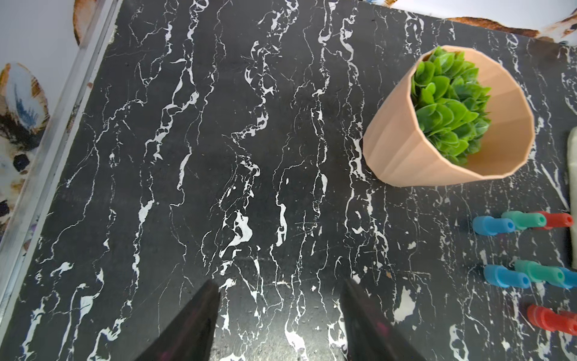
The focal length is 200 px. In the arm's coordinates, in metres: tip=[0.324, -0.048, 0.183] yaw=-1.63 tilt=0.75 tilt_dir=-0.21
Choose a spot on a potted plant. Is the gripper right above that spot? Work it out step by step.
Potted plant: at (449, 121)
Spot straight below the gripper: (264, 256)
Gap right in the image ≈ 0.164 m
Gap up in the image ≈ 0.119 m
Image right, in the arm's axes = (cos(yaw), sin(yaw)) = (cos(-1.63), sin(-1.63)) = (-0.059, -0.998)
Image up, in the arm's axes = (-sin(yaw), cos(yaw)) = (0.998, -0.059)
Move = gap right × image right + gap up × image up = 0.164 × (-0.059, -0.998) + 0.119 × (0.998, -0.059) = (0.109, -0.171) m
New position = tip + move = (0.324, -0.048) + (0.109, -0.171) = (0.433, -0.219) m
Length of the move = √(0.109² + (-0.171)²) = 0.203 m
Lined up (within 0.02 m)? 0.203 ≥ 0.02, so no
